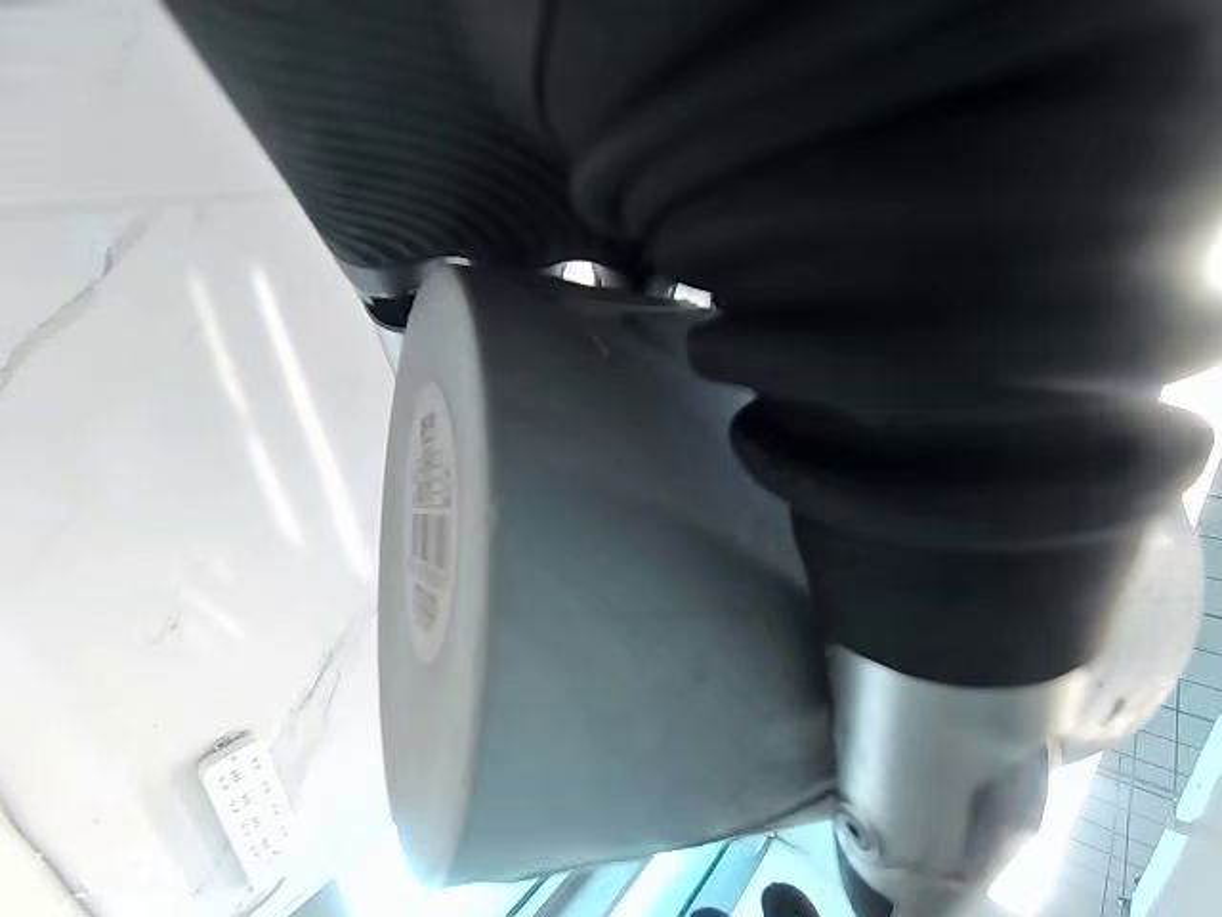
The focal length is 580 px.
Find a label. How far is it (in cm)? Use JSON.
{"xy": [430, 453], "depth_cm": 8.4}
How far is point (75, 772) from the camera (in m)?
0.562
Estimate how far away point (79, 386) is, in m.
0.498
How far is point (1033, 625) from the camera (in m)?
0.059
